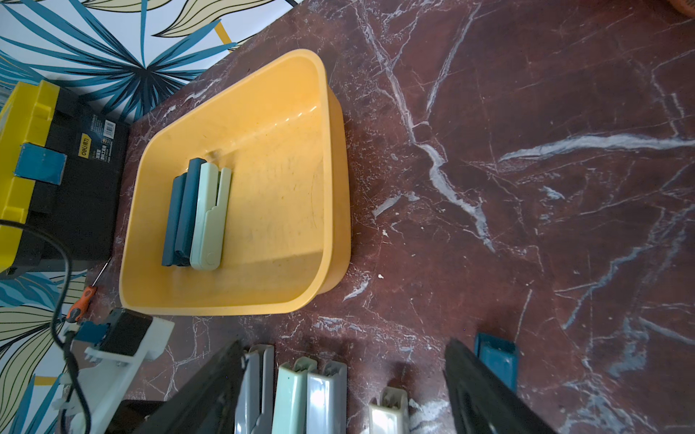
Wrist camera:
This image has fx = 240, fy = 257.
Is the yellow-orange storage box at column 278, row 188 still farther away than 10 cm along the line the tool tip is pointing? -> yes
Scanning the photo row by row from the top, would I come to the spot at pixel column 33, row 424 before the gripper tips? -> no
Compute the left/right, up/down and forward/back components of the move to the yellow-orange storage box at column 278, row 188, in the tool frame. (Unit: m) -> left: 0.087 m, down: 0.031 m, forward: 0.244 m
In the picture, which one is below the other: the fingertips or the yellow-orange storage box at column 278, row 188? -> the fingertips
